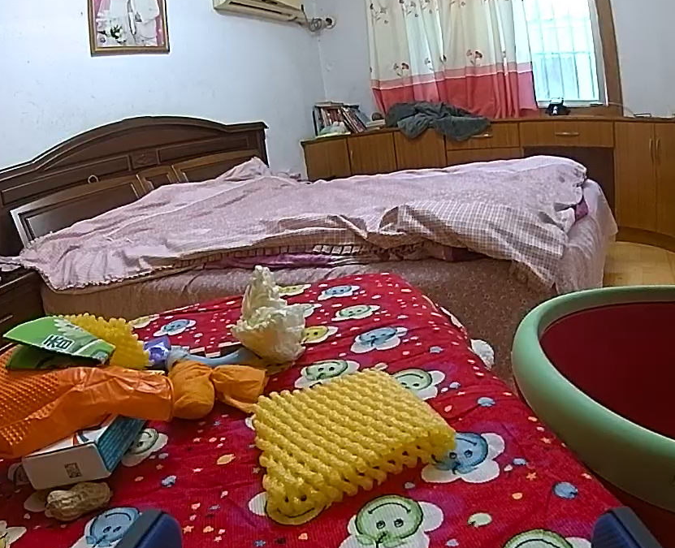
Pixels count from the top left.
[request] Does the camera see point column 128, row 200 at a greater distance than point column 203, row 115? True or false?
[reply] false
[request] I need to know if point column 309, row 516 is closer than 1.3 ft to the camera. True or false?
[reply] true
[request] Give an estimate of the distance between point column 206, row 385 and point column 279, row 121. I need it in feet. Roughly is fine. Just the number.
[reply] 12
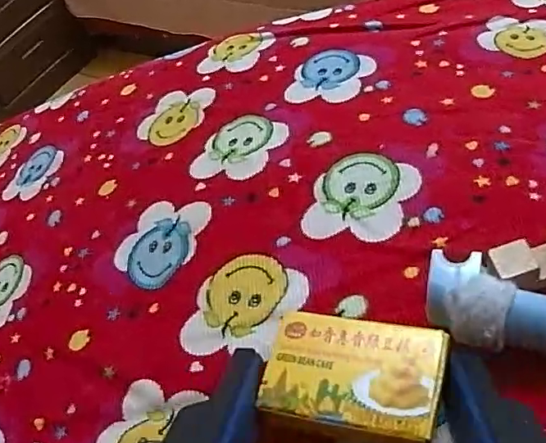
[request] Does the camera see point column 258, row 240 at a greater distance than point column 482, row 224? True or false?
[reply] true
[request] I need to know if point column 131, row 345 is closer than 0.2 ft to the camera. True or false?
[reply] false
